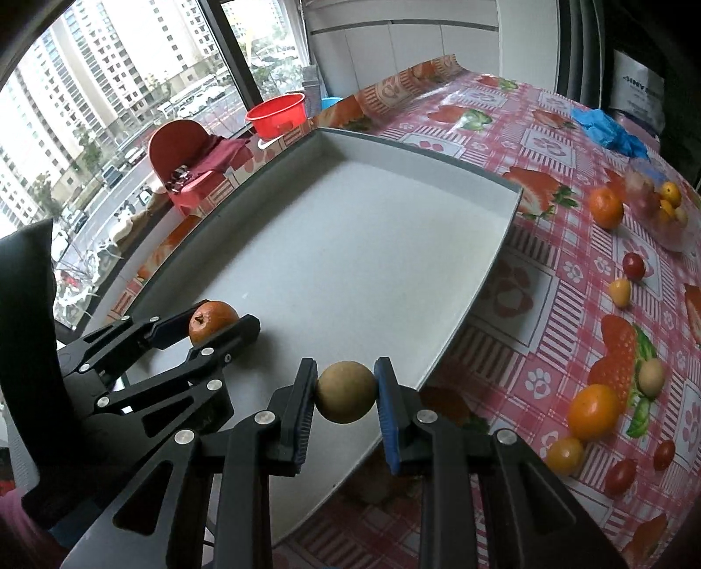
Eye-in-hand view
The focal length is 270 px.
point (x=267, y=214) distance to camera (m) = 0.24
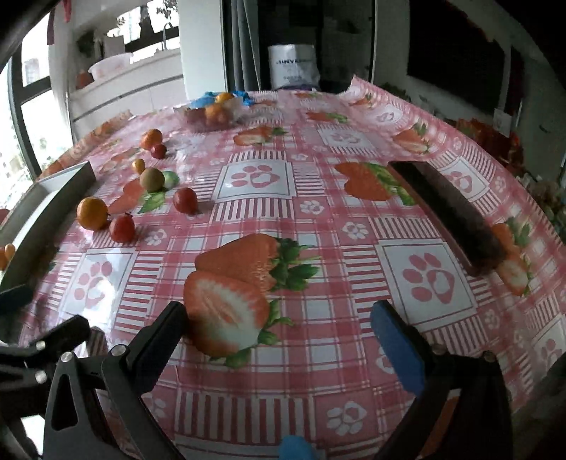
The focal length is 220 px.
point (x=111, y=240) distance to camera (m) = 0.16
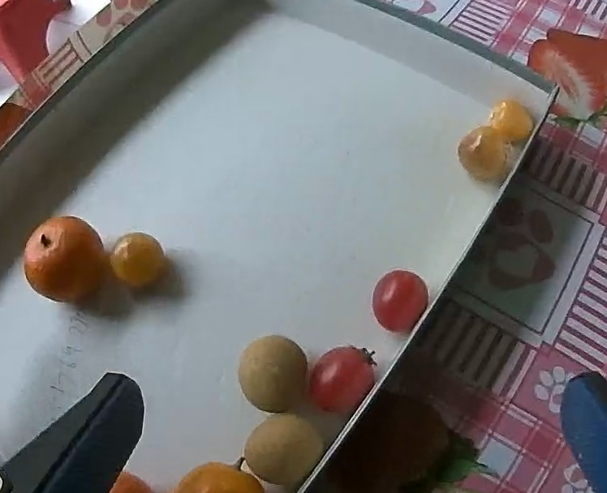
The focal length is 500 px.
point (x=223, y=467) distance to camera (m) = 0.16
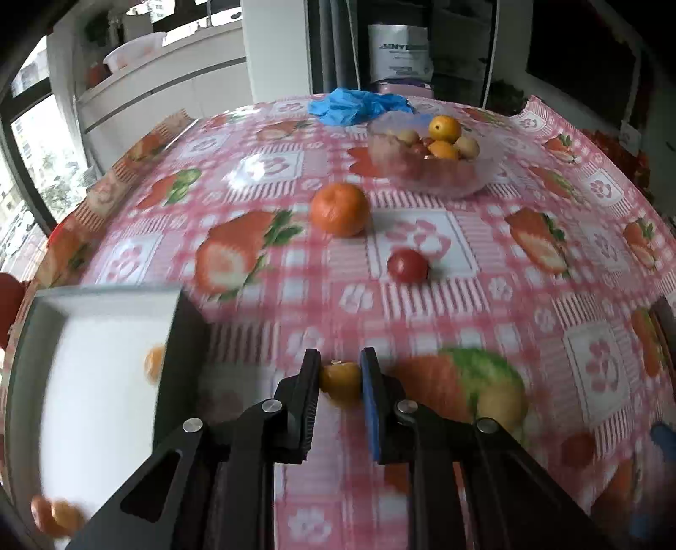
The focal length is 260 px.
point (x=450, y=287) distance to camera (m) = 0.16
